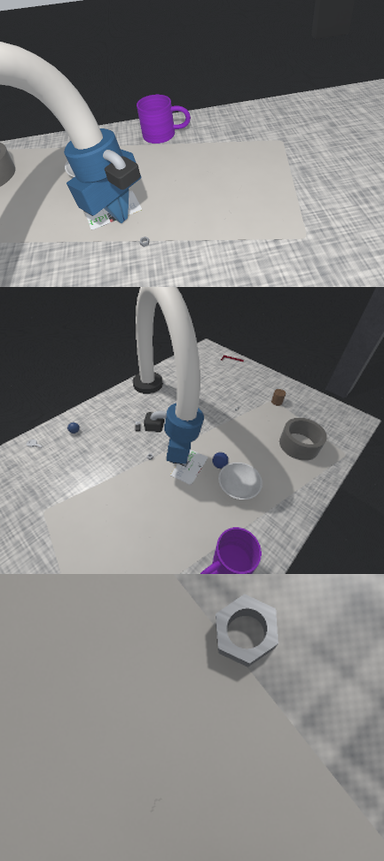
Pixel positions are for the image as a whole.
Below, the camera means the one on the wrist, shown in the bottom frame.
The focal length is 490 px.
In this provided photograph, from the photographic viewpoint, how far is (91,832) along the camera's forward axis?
112 millimetres

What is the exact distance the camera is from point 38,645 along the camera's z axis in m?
0.113

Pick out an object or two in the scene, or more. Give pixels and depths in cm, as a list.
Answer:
- nut (253,612): 10.6 cm

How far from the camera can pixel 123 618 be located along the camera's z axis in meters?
0.112

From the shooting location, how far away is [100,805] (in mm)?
112

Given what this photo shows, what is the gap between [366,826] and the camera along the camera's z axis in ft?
0.354

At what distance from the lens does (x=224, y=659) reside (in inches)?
4.36

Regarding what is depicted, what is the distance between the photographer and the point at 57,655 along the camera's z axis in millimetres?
113

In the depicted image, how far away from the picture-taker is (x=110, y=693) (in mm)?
112
